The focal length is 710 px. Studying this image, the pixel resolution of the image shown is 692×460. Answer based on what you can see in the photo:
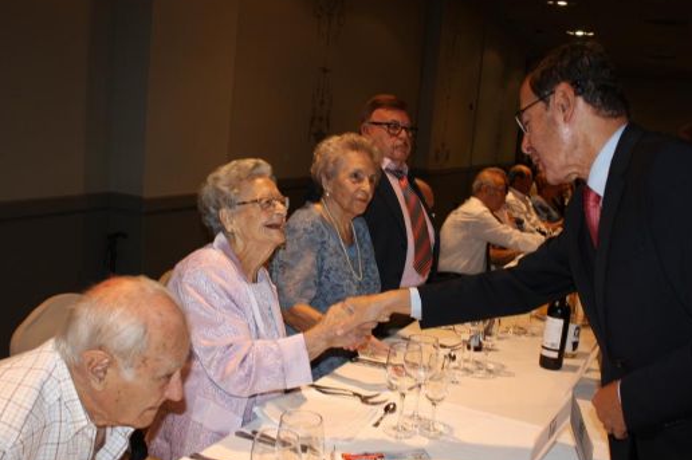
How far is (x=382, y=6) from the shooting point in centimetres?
798

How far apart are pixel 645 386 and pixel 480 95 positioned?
11.8m

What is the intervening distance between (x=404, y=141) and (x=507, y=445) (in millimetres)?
2497

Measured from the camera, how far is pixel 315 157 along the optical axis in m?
3.28

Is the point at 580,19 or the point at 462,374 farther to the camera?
the point at 580,19

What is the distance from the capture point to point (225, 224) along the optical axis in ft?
8.04

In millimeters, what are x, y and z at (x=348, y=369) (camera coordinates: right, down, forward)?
(7, 492, 2478)

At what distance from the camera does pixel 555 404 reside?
92.2 inches

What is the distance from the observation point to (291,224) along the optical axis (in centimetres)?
300

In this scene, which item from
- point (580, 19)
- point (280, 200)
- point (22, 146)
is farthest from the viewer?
point (580, 19)

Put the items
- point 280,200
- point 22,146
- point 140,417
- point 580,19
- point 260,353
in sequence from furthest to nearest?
point 580,19
point 22,146
point 280,200
point 260,353
point 140,417

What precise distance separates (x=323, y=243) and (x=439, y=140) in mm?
7891

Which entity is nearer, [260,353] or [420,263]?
[260,353]

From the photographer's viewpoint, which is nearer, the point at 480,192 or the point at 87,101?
the point at 87,101

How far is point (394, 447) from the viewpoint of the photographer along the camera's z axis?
6.12 feet

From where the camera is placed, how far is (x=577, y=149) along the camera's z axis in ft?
6.18

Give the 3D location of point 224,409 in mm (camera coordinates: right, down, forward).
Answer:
(-373, 553, 2165)

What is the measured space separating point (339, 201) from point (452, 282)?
842 mm

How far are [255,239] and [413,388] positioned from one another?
78cm

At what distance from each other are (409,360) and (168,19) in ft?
9.95

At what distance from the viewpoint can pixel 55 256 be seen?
13.0 ft

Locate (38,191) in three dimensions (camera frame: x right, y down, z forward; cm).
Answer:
(-165, -21, 380)

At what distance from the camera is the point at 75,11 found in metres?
3.89
